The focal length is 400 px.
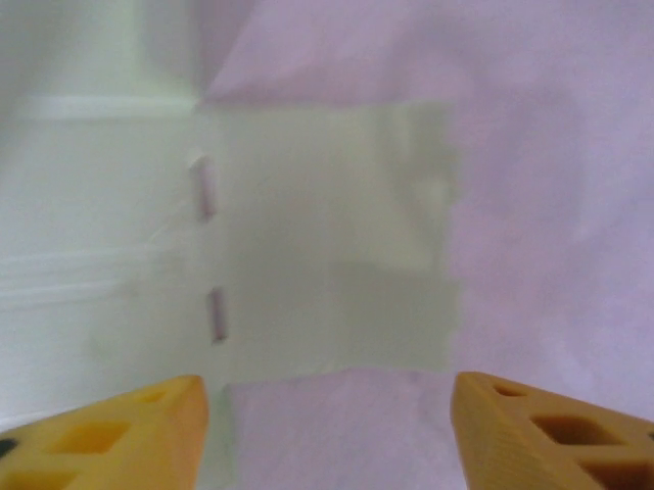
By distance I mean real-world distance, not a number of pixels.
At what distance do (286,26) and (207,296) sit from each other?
9.9 centimetres

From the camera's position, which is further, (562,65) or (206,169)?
(562,65)

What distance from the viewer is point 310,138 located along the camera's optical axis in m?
0.15

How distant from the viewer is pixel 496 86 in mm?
163

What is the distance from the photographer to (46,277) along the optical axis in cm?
13.0

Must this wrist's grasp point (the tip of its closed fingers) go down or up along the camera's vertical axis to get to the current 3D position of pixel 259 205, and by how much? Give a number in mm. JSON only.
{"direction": "up", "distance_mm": 50}

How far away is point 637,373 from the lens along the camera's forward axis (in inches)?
8.37

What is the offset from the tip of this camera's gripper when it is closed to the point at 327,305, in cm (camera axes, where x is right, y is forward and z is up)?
(0.1, 6.5, 1.2)

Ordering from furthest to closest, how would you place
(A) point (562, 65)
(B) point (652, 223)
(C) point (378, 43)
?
(B) point (652, 223) → (A) point (562, 65) → (C) point (378, 43)

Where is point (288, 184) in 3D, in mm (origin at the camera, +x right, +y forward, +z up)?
(-12, 146, 23)

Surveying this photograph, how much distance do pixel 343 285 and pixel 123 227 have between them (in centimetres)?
8.2

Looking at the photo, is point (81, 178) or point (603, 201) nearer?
point (81, 178)

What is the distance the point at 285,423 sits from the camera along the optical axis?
16.1 centimetres

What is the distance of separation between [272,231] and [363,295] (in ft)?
0.15

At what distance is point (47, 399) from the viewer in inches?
5.35

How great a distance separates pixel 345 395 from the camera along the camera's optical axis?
167 millimetres

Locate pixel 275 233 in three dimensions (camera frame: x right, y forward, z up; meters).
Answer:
(-0.017, 0.148, 0.005)

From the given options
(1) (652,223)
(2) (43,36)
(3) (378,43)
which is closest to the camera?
(2) (43,36)

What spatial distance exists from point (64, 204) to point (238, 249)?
57mm

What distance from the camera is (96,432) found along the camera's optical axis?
7.2 centimetres

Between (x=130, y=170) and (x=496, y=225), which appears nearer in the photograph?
(x=130, y=170)

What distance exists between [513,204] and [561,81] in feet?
0.18

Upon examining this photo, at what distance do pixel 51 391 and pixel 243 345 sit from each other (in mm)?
66

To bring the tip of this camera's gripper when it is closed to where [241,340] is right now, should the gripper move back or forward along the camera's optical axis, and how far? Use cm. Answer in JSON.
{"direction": "forward", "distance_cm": 5.8}

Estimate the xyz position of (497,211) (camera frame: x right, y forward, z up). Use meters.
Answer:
(0.075, 0.172, 0.015)

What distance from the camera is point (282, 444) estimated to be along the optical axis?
6.39 inches

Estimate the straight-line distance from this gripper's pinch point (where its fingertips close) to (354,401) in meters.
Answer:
0.08
